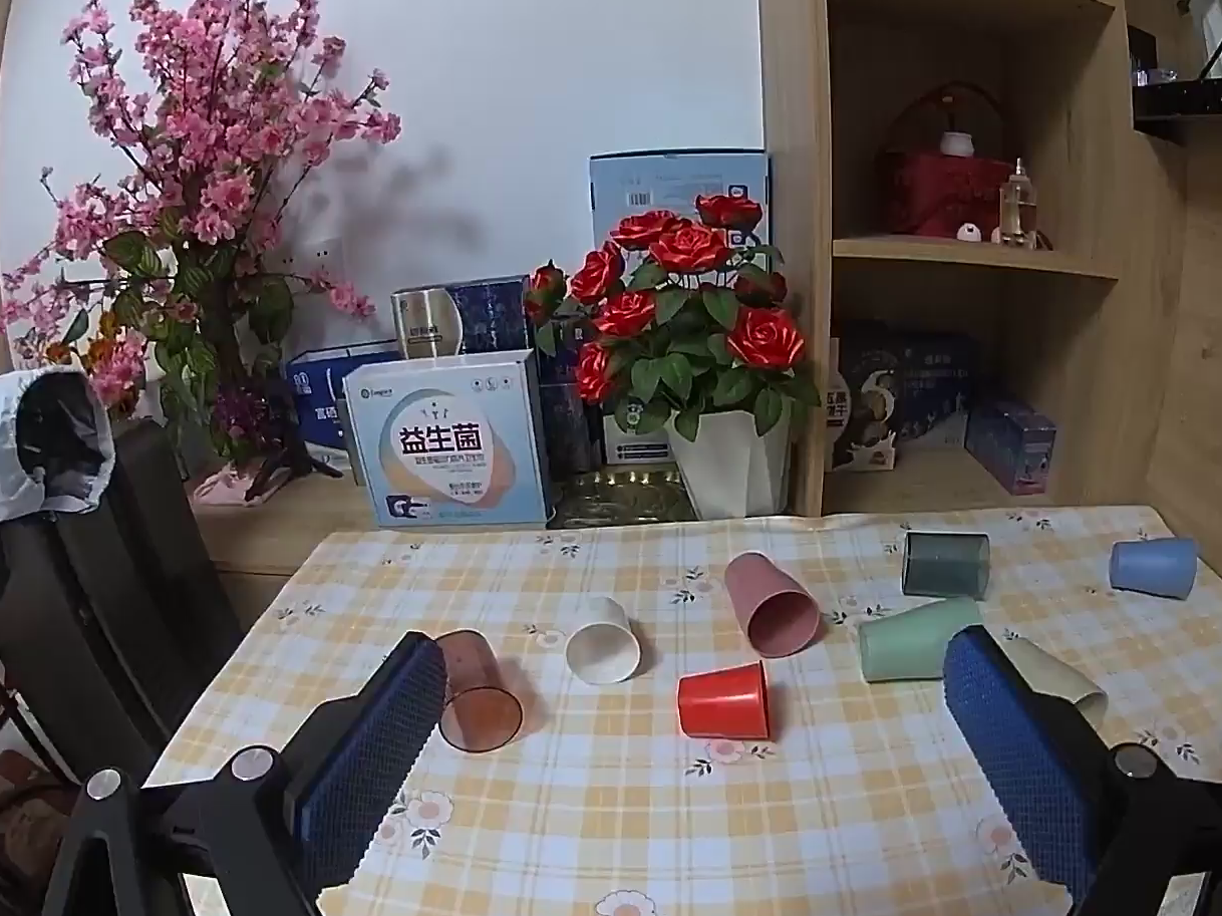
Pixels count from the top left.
closer: the red cup seen at (720, 706) or the white cup seen at (603, 647) = The red cup
breadth of the white cup seen at (603, 647) = 6.3cm
the pink cup seen at (782, 620) distance from viewpoint = 59.1cm
